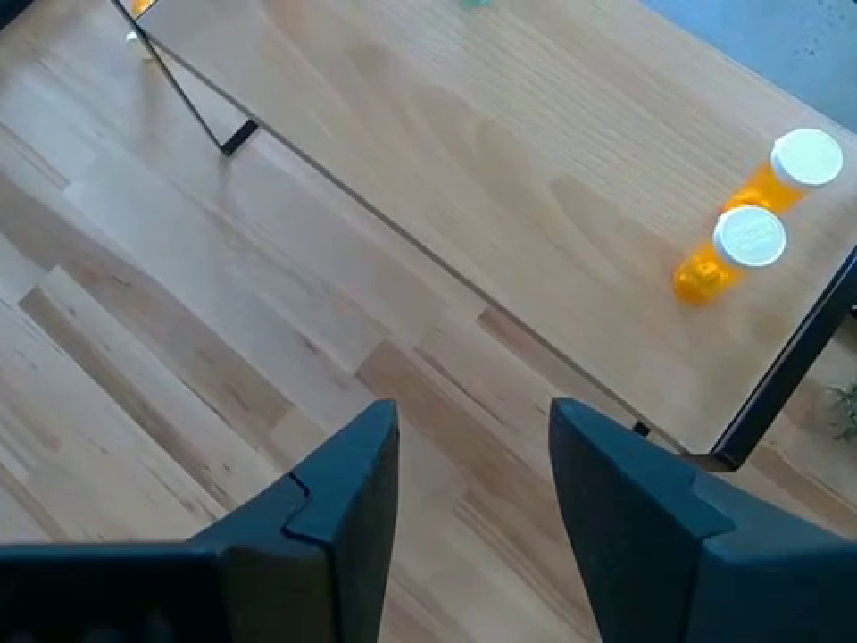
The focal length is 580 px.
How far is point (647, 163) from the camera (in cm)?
31.2
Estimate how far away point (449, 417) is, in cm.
42.9
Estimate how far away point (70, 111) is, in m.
0.506
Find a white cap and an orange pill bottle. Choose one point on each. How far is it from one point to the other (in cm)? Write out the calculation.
White cap: at (748, 238), depth: about 23.3 cm
Orange pill bottle: at (800, 167), depth: about 24.2 cm
Gap across the image: about 4.2 cm
Depth gap = 24.2 - 23.3 = 0.9 cm
Distance = sqrt(gap across the image^2 + depth gap^2) = sqrt(4.2^2 + 0.9^2) = 4.3 cm
